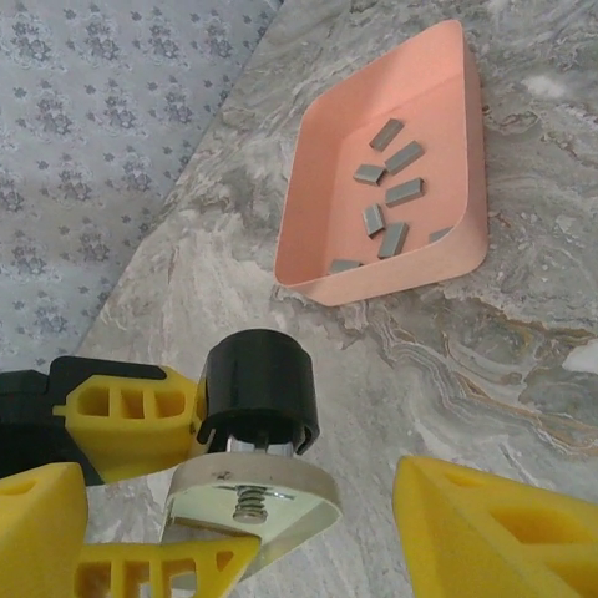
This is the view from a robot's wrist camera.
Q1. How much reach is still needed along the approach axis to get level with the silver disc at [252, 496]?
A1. 14 mm more.

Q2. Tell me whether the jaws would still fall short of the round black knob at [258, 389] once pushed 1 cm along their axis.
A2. yes

